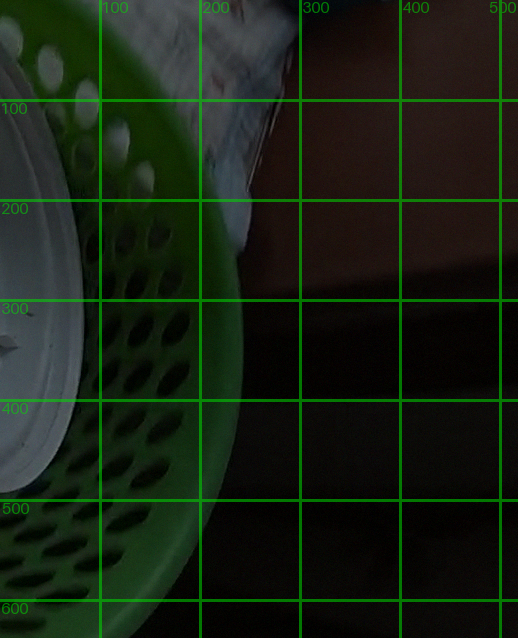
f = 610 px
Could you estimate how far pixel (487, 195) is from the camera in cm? ~28.8 cm
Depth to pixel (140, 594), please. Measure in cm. ~22.2 cm
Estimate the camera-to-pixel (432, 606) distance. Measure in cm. ~47.8 cm
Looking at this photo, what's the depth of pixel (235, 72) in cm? ~39.7 cm
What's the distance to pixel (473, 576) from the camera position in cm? ~47.2 cm
